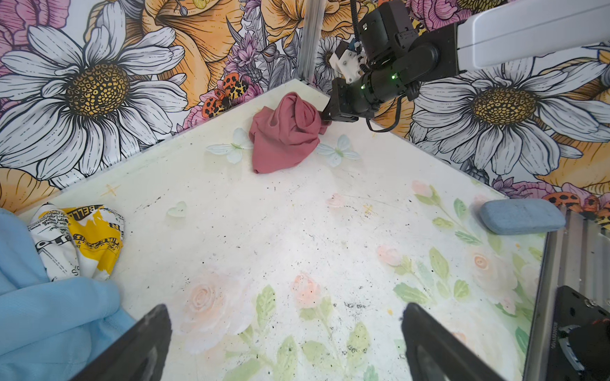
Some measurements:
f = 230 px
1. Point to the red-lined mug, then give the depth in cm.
I can't find the red-lined mug in this picture.
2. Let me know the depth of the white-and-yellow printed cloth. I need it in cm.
The camera is 29.7 centimeters from the white-and-yellow printed cloth.
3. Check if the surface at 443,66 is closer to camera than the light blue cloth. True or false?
false
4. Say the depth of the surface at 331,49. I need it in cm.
71.1 centimeters.
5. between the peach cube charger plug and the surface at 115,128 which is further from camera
The camera can't see the peach cube charger plug from here.
